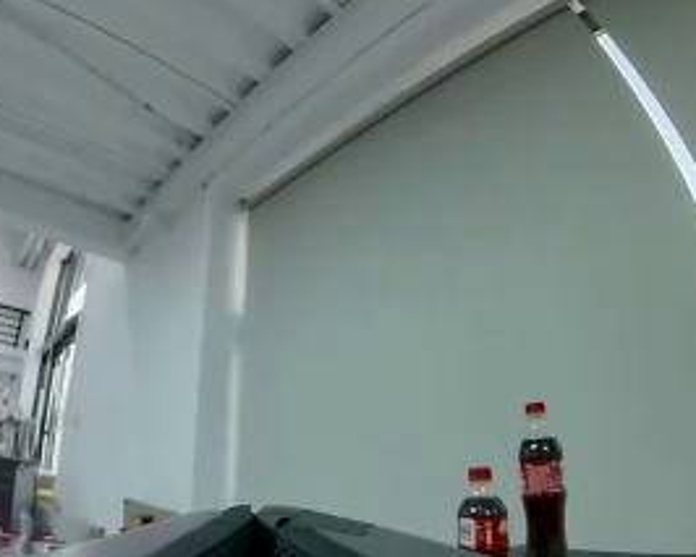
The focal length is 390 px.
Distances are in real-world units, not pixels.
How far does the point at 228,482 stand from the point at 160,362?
711 mm

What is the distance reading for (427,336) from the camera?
118.1 centimetres

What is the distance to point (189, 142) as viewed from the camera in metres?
2.011

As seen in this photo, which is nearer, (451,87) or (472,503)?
(472,503)

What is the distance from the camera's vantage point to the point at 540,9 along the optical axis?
1213 millimetres

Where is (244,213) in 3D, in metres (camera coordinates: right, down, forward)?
(-0.542, -0.357, 2.049)

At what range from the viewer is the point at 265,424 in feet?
4.810

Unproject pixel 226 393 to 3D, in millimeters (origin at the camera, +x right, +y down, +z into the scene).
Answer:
(-515, 499, 1592)

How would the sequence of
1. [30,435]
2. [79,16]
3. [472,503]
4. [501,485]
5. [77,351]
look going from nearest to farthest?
[472,503] → [501,485] → [79,16] → [77,351] → [30,435]

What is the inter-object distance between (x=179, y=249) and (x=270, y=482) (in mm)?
1323

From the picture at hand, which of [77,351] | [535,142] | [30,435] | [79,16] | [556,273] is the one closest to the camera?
[556,273]

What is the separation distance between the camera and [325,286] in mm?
1510

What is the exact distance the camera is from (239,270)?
1890 millimetres

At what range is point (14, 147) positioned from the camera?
176.0 centimetres

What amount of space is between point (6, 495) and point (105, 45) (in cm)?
256.5

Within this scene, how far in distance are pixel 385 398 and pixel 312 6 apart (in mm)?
1535

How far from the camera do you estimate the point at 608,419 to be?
822mm

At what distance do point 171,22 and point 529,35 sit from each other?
1366 millimetres

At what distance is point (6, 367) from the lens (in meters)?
4.844

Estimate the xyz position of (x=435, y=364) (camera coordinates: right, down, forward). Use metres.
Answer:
(0.256, 0.244, 1.134)

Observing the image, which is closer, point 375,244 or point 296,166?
point 375,244

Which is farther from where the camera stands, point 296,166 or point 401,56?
point 296,166

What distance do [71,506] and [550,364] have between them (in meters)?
3.024
